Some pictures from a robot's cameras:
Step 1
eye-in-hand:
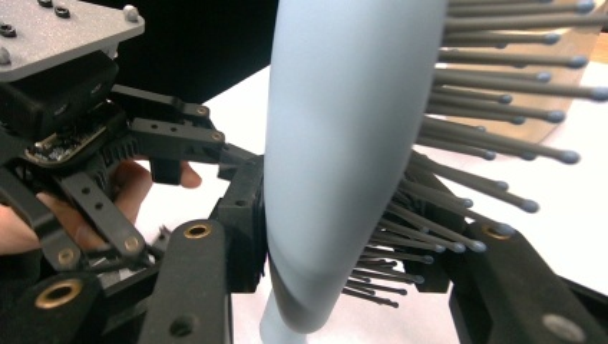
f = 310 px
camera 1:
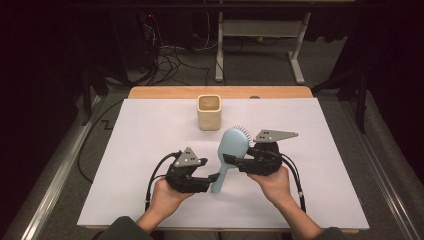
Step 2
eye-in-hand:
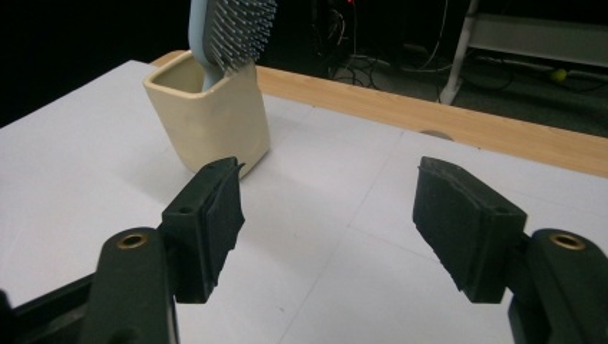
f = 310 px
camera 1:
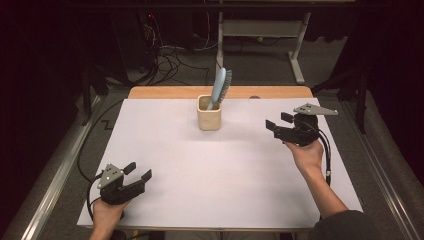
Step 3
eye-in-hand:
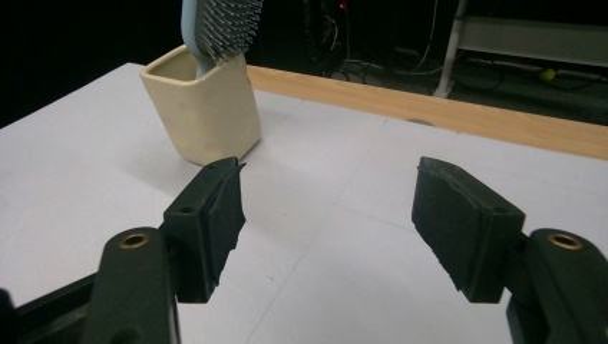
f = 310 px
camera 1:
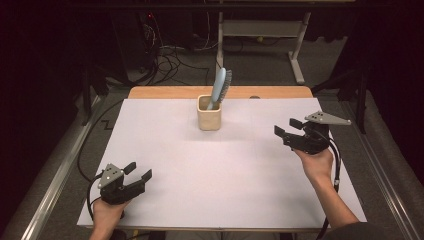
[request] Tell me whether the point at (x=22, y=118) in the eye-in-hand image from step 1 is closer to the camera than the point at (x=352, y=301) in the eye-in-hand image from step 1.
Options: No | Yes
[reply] Yes
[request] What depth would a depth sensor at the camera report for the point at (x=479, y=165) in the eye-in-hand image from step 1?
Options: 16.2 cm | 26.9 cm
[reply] 26.9 cm
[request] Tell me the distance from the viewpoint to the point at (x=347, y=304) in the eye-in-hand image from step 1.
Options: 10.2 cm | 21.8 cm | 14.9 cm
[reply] 21.8 cm
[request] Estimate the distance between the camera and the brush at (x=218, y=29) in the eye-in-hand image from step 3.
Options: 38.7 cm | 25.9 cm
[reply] 25.9 cm
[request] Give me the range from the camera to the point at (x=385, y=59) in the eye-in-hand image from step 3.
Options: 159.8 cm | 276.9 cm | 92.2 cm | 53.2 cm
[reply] 159.8 cm
